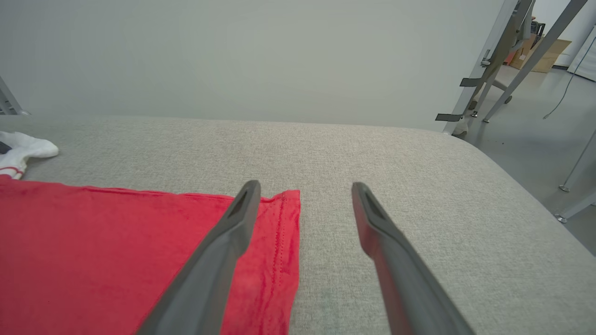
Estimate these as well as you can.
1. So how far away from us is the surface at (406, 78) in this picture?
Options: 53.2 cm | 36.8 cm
53.2 cm
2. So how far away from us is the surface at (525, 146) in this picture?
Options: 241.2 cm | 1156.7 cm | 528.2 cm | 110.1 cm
110.1 cm
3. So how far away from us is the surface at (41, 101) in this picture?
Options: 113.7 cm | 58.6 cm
58.6 cm
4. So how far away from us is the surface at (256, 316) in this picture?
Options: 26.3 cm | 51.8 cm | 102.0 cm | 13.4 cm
13.4 cm
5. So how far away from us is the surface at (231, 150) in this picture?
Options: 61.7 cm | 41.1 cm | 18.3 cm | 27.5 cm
27.5 cm
